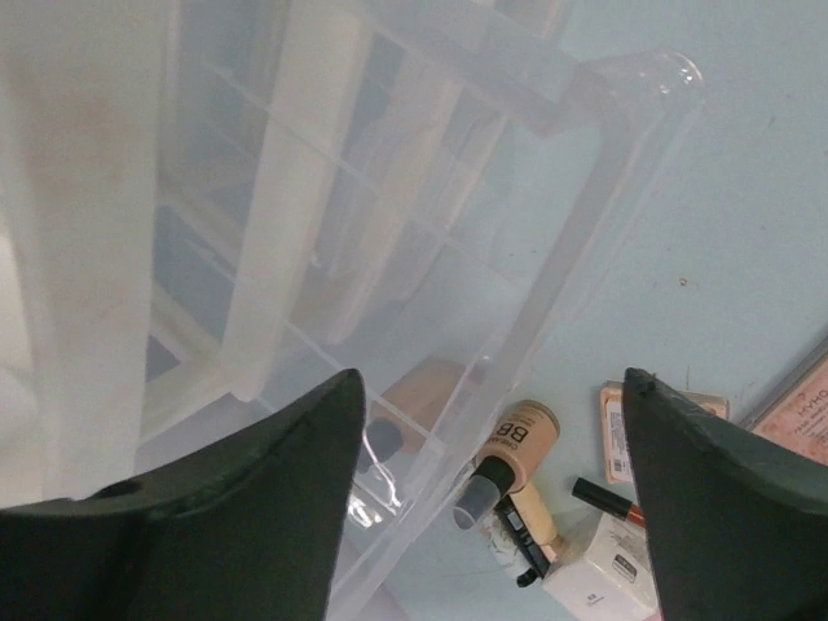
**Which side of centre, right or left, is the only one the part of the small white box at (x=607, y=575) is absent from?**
left

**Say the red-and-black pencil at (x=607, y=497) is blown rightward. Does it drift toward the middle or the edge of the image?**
the edge

